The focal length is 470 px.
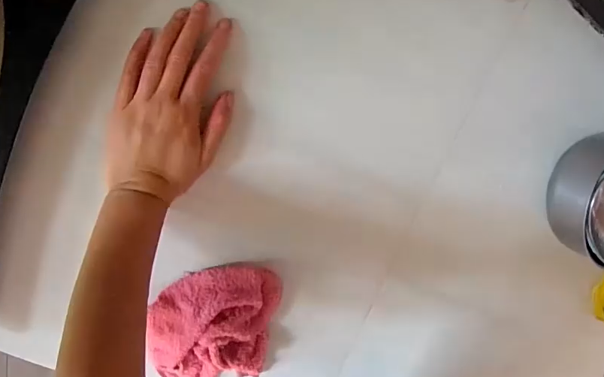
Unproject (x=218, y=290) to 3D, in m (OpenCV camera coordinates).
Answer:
(-0.080, 0.090, 0.420)

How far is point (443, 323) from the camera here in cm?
52.8

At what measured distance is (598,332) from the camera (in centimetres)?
80.7

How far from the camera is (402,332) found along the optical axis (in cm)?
51.1

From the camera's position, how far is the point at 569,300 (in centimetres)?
68.2

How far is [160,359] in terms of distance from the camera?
0.424 m

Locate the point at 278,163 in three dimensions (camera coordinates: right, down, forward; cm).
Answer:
(-2.2, -2.3, 42.5)

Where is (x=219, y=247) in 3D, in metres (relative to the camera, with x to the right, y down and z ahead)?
(-0.078, 0.052, 0.428)

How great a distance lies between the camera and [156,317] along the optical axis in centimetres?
41.2

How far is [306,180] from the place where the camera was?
17.12 inches

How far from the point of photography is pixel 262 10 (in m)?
0.389

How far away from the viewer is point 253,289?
1.391 feet

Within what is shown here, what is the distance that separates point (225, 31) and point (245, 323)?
25.7 centimetres
